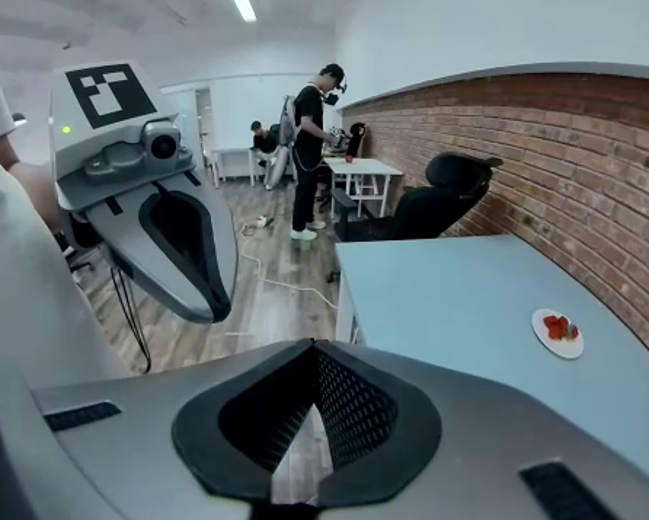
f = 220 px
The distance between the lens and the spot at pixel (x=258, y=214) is 267.3 cm.
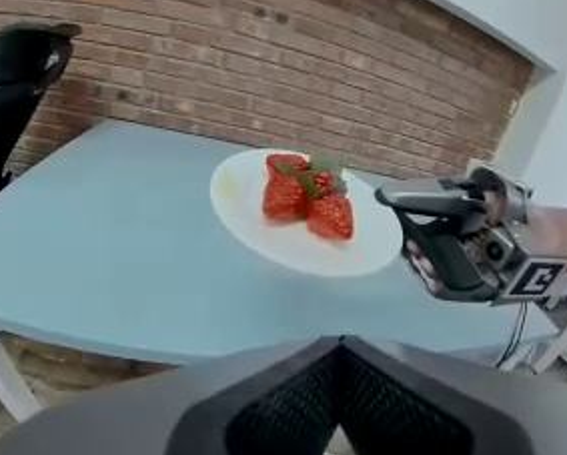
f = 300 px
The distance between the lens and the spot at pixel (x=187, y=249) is 52.6 cm.
